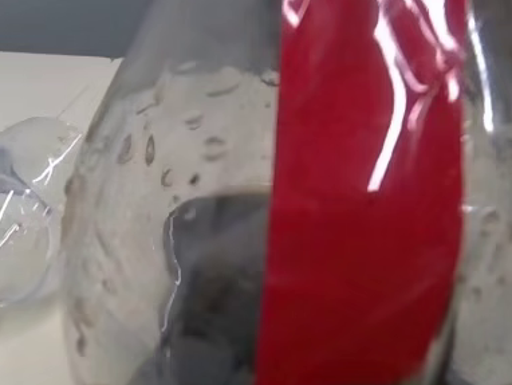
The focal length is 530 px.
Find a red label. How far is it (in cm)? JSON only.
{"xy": [365, 235], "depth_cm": 6.9}
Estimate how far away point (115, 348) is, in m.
0.135
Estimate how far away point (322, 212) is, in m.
0.069
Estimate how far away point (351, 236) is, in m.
0.069
